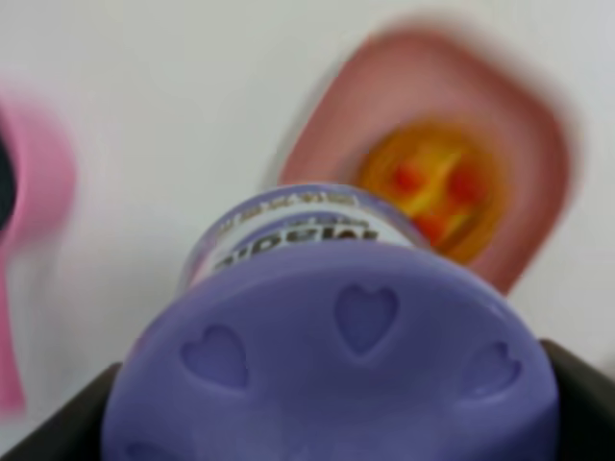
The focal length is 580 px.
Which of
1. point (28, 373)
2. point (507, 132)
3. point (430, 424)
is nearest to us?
point (430, 424)

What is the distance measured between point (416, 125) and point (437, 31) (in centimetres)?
4.8

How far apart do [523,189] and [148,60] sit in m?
0.21

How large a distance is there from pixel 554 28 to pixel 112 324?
291 millimetres

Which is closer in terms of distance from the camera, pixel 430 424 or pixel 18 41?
pixel 430 424

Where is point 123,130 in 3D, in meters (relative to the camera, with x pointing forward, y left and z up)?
(0.328, 0.106, 0.058)

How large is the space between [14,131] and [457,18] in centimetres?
23.1

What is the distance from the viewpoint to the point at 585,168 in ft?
0.98

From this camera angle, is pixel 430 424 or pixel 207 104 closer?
pixel 430 424

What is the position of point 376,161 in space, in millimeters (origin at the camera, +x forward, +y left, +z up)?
(286, -31, 36)

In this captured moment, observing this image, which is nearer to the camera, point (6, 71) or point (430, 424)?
point (430, 424)

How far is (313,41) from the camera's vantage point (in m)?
0.30

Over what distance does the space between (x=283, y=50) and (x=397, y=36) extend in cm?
5.9

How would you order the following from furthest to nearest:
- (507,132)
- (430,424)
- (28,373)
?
(28,373) > (507,132) > (430,424)

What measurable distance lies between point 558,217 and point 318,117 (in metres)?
0.14

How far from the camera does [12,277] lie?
35.3 centimetres

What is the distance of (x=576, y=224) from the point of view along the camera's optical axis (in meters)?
0.31

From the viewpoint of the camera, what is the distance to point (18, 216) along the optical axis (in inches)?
11.97

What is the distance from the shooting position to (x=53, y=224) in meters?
0.34

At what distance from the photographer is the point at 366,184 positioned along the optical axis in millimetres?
284

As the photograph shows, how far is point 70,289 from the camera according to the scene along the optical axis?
1.143ft

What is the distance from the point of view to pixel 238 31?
30.8cm

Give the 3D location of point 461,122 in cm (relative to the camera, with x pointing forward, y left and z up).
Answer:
(29.8, -7.6, 5.7)
